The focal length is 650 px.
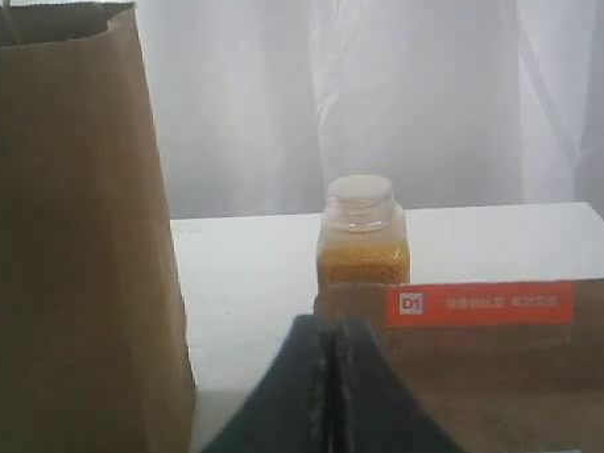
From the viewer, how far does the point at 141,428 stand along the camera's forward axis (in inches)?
11.72

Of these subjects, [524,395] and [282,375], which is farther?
[524,395]

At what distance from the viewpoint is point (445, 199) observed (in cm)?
81.6

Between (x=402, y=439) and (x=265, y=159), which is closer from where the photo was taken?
(x=402, y=439)

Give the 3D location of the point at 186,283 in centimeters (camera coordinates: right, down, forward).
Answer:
(-11.0, 5.4, 62.8)

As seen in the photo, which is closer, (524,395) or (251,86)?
(524,395)

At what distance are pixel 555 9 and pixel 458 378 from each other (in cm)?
59.8

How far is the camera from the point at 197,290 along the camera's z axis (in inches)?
24.23

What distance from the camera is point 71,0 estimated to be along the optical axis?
748 millimetres

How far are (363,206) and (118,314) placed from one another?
15.2cm

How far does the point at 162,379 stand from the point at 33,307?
0.264 feet

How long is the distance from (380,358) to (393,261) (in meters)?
0.262

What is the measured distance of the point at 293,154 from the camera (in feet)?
2.651

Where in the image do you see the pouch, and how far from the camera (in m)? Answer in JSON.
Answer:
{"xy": [526, 366], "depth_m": 0.229}

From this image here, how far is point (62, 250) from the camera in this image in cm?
24.9

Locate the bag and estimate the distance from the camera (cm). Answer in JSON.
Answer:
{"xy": [38, 273], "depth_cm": 25.0}

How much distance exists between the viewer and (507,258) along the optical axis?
630 millimetres

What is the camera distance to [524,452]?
0.231m

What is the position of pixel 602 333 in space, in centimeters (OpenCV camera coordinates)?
(10.4, 3.7, 22.4)
